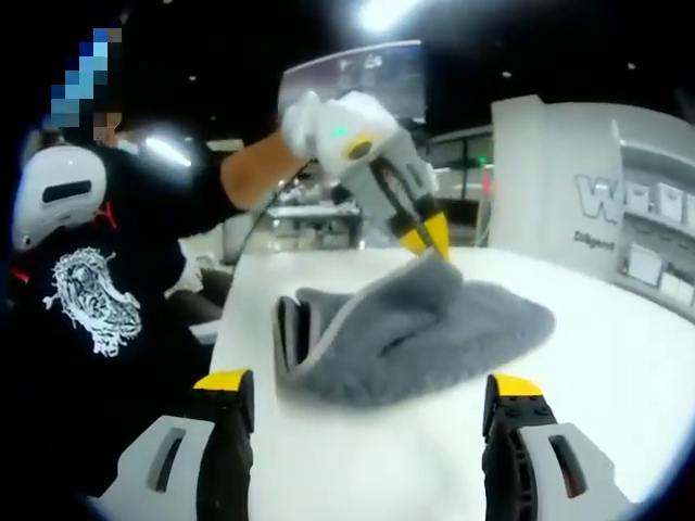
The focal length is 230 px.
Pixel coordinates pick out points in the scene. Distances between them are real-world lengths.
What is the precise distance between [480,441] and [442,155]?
455.7cm

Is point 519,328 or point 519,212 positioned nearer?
point 519,328

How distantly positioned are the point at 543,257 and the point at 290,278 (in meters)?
2.638

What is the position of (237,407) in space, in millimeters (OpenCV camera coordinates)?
(-47, 52, 66)

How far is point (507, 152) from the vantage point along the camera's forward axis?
208.2cm

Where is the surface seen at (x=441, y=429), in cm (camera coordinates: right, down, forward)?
(5.5, 11.1, 12.6)

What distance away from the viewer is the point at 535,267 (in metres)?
0.679

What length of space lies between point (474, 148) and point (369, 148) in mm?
4025

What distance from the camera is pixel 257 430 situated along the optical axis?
0.376ft

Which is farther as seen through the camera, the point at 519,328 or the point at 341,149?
the point at 519,328

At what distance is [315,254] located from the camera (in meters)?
0.656

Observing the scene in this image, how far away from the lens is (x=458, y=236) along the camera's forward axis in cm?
250.2

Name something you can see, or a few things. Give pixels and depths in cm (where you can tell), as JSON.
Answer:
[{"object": "person", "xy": [92, 293]}, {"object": "towel", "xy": [418, 330], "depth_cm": 21.8}]

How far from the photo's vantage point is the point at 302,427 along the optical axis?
0.125 meters

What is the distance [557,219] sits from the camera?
70.68 inches

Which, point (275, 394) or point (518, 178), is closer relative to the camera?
point (275, 394)

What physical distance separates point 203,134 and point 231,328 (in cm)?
498.7

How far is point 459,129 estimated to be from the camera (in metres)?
3.241
